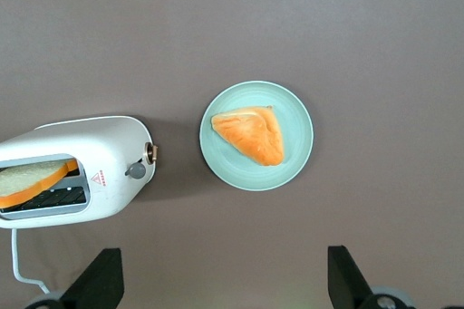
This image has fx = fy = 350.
Side to side, the width of the green plate at pixel [233, 167] is about 0.200m.
Going straight from the green plate at pixel [233, 167] to the toaster at pixel [114, 151] covers 0.222m.
